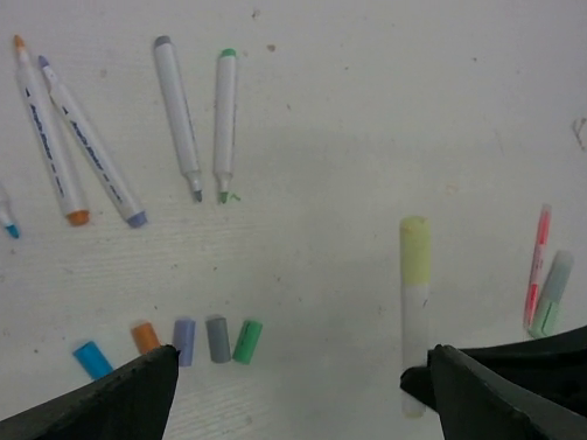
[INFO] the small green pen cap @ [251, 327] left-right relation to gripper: Left
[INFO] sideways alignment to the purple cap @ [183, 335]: Left by 9.2 cm
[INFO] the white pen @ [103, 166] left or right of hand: Left
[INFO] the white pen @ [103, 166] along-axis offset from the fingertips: 15.7 cm
